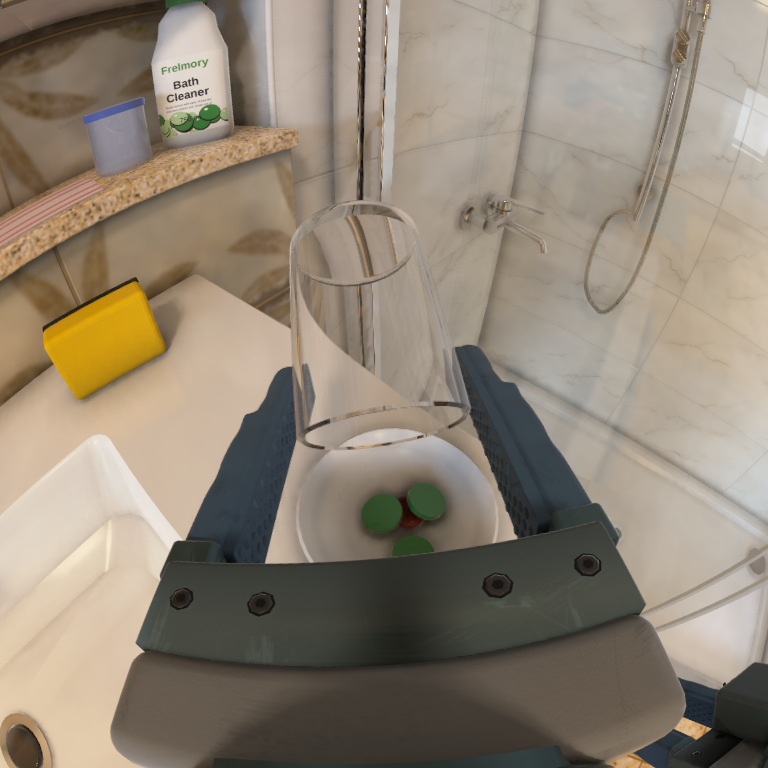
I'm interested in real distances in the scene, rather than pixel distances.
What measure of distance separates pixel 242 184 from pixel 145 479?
0.319m

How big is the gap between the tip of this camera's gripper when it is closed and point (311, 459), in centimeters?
9.1

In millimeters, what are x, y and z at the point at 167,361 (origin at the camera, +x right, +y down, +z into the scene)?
(-175, -18, 285)

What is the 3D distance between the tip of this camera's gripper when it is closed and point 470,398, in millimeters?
45

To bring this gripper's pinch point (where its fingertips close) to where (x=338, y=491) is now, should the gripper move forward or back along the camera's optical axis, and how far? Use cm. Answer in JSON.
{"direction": "forward", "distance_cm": 4.1}

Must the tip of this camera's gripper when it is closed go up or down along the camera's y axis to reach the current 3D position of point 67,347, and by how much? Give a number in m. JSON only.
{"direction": "up", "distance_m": 0.022}

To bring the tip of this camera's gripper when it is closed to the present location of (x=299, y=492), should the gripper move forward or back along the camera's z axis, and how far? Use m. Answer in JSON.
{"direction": "forward", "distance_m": 0.028}

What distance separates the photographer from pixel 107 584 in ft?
0.767

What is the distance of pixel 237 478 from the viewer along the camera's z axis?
0.099 m

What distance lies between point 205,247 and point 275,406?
1.067ft

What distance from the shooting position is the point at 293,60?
34.5 centimetres

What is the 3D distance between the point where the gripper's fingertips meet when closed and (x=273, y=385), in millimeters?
45

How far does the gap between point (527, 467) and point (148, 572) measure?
0.984 ft

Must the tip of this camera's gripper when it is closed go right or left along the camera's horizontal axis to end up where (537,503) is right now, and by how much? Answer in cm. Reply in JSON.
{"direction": "right", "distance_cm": 3.6}

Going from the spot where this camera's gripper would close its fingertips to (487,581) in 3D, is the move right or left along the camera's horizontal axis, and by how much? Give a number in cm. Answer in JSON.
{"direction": "right", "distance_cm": 1.8}

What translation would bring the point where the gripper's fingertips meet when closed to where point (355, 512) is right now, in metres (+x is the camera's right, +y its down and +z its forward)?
(-0.013, 0.074, 0.036)

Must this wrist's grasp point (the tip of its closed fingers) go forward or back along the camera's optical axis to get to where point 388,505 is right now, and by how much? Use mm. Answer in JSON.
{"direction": "forward", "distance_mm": 32}

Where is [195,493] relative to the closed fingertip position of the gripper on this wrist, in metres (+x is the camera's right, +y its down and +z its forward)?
(-0.110, 0.070, 0.042)

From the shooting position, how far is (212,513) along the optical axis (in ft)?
0.286

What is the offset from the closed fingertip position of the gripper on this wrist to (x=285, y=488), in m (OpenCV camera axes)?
(-0.055, 0.065, 0.049)
